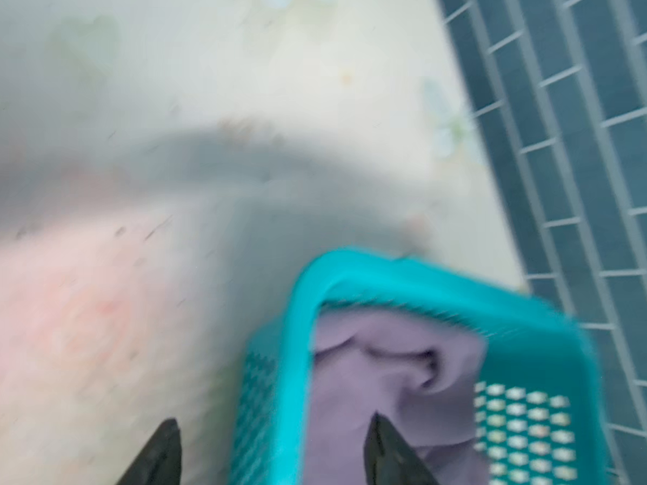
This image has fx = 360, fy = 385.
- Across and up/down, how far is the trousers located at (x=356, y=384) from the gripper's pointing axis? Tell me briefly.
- Go 0.051 metres to the right and 0.090 metres down.
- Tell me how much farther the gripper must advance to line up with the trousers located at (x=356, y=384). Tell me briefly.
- Close to 0.089 metres.
